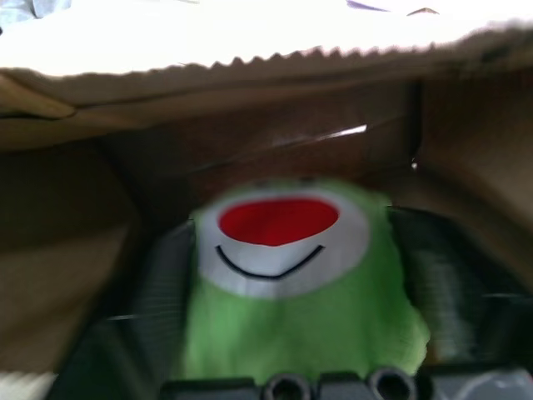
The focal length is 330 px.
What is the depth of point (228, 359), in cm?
8.1
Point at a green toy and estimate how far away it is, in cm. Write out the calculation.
Location: (298, 292)
Edges: (192, 286), (401, 273)
Apparent size = sqrt((401 - 192)^2 + (286 - 273)^2) = 209 px
True size: about 5.7 cm
Distance = focal length * true size / apparent size = 330 * 5.7 / 209 = 9.0 cm
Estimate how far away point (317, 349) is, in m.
0.081
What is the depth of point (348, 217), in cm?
10.2
